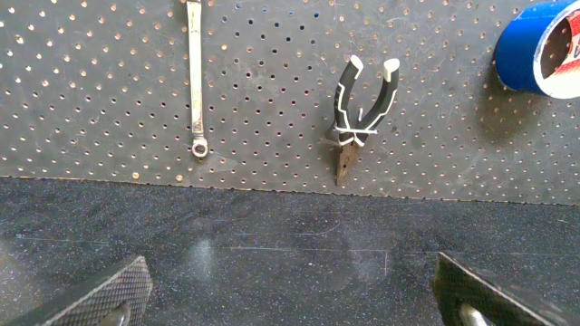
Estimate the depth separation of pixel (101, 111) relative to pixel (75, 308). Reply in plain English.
The depth of pixel (101, 111) exceeds that of pixel (75, 308) by 10.3 inches.
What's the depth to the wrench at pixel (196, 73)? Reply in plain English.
Measured from the camera, the wrench at pixel (196, 73) is 12.4 inches away.
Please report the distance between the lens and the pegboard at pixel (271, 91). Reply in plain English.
In camera coordinates, the pegboard at pixel (271, 91) has a depth of 12.9 inches.
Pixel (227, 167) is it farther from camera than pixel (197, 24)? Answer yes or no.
Yes
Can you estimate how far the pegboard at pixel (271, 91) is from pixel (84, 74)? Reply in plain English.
Going straight from pixel (84, 74) to the pegboard at pixel (271, 91) covers 7.9 inches.
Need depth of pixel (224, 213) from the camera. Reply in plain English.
Seen from the camera, pixel (224, 213) lies at a depth of 13.5 inches.
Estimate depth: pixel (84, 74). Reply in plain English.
The camera sees pixel (84, 74) at a depth of 12.3 inches.
